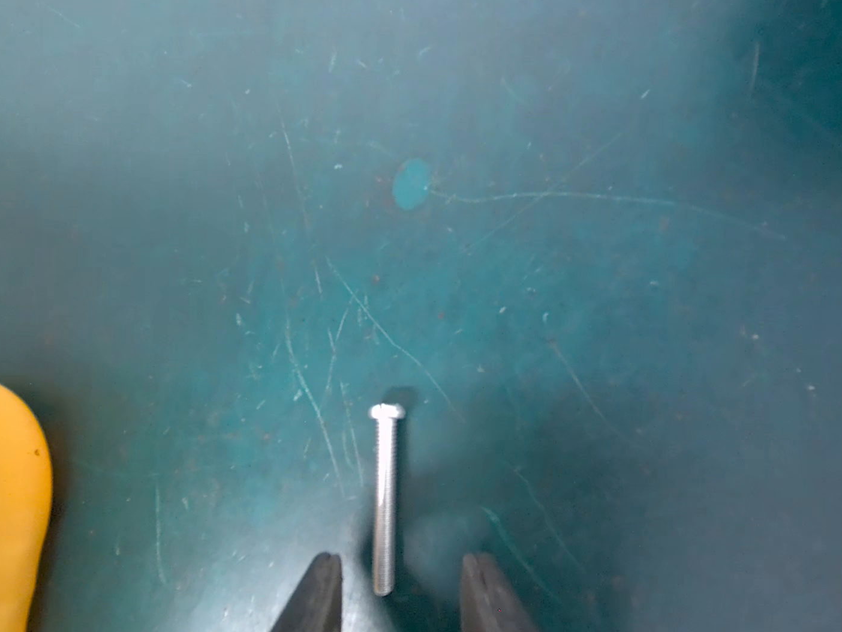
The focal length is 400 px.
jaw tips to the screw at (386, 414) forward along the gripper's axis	26 millimetres
